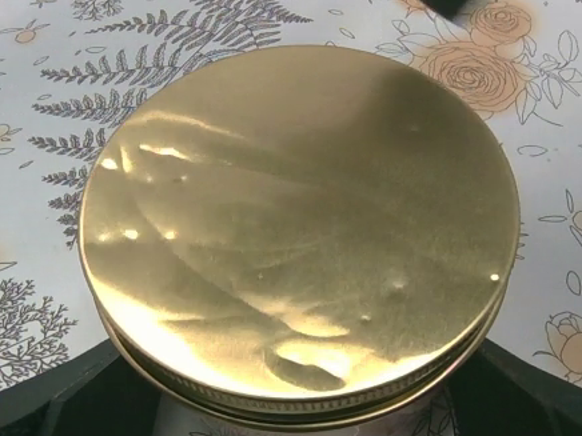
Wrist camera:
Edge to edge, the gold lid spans 0.077 m.
